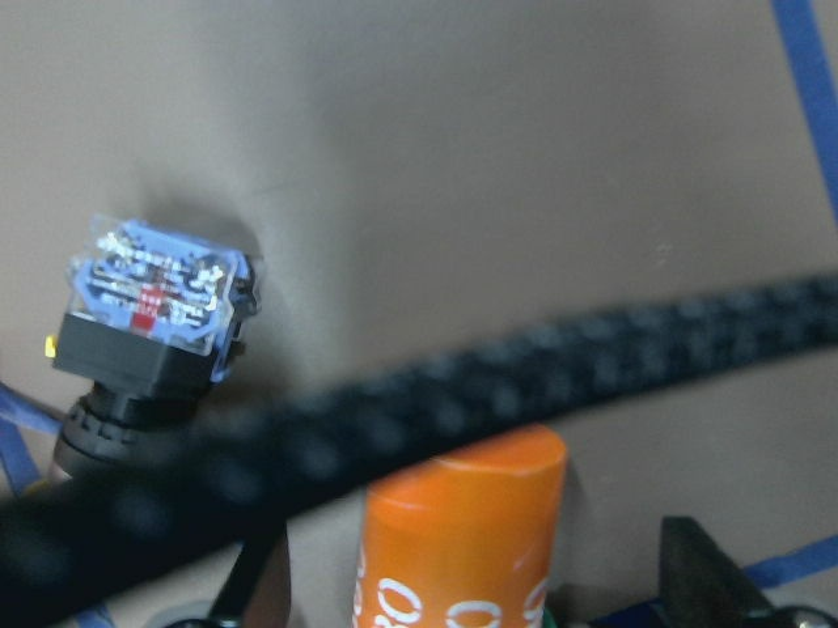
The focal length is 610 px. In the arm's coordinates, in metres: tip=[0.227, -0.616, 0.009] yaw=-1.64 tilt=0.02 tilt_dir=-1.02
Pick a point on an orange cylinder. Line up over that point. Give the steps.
Orange cylinder: at (458, 526)
Spot straight below the gripper: (469, 533)
Offset right in the image ≈ -0.004 m
Offset up in the image ≈ 0.017 m
Image right, in the arm's axes = (cos(yaw), sin(yaw)) = (cos(-1.64), sin(-1.64)) = (-0.069, -0.998)
Image up, in the arm's axes = (-sin(yaw), cos(yaw)) = (0.998, -0.069)
Move = offset right × image right + offset up × image up = -0.004 × (-0.069, -0.998) + 0.017 × (0.998, -0.069) = (0.017, 0.003) m
Target = tip + move = (0.227, -0.616) + (0.017, 0.003) = (0.244, -0.613) m
Distance to move = √(0.017² + 0.003²) = 0.017 m
Lined up before the move (within 0.02 m)? 0.017 < 0.02, so yes
